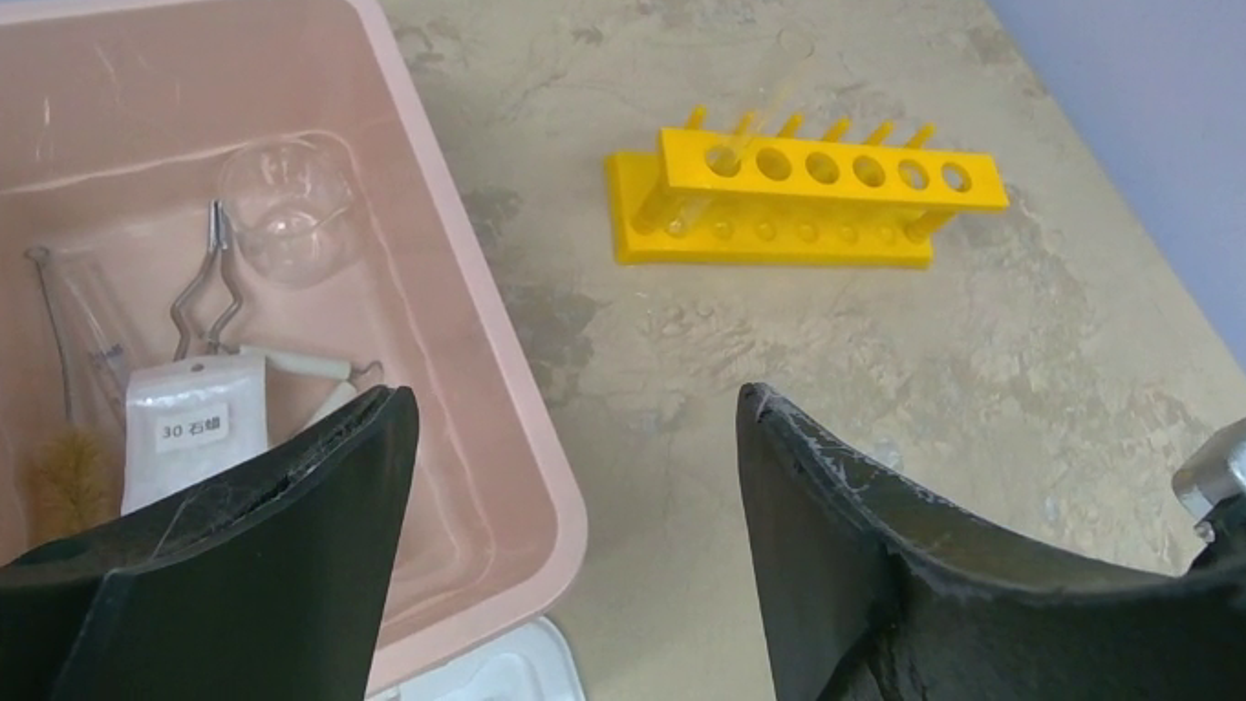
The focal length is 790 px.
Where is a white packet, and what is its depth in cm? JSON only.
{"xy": [196, 398], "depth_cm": 35.1}
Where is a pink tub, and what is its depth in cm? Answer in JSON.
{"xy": [41, 119], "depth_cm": 34.7}
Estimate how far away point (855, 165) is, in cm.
47.5
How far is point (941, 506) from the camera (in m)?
0.09
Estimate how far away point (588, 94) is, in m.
0.55
